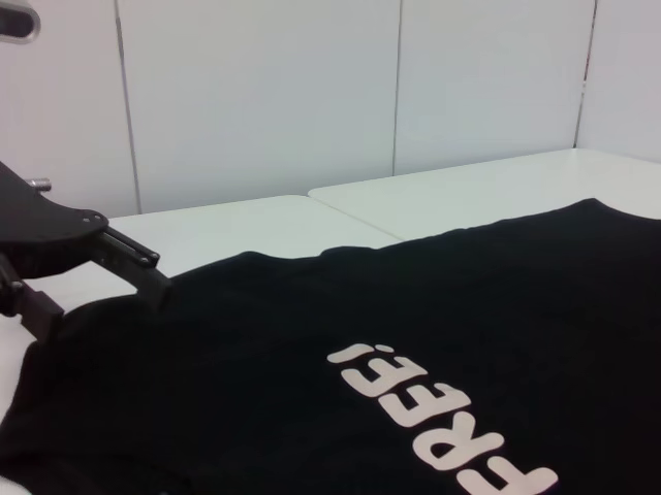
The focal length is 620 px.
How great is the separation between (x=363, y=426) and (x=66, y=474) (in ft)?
0.527

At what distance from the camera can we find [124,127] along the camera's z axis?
0.791 m

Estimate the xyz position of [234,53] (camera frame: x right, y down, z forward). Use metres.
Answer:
(-0.134, -0.258, 0.826)

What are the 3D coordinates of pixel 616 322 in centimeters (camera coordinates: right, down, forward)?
(22.3, 5.9, 50.3)

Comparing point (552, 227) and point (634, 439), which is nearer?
point (634, 439)

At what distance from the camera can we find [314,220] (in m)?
0.758

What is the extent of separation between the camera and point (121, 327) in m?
0.472

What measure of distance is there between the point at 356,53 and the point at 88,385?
0.651m

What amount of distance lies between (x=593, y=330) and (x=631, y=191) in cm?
48.2

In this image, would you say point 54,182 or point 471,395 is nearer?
point 471,395

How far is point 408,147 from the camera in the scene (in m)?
1.007

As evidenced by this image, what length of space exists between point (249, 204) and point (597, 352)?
49.0cm

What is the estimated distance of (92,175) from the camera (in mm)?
789

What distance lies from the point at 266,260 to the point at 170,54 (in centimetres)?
34.1

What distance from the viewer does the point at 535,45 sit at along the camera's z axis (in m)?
1.051

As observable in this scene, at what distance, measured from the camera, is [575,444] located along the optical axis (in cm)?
35.6

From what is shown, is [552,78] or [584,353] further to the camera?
[552,78]

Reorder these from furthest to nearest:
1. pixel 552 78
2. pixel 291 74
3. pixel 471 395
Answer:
pixel 552 78 > pixel 291 74 > pixel 471 395

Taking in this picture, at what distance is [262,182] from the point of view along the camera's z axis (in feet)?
2.959

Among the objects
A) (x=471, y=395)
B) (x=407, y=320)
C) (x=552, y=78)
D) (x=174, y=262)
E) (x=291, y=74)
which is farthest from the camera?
(x=552, y=78)

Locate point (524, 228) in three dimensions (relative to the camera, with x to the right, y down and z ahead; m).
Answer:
(0.218, -0.024, 0.731)

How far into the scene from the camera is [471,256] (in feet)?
2.102

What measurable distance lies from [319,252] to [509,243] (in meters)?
0.208
